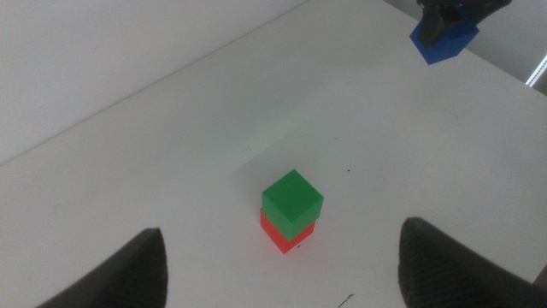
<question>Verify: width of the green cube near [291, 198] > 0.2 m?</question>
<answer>No</answer>
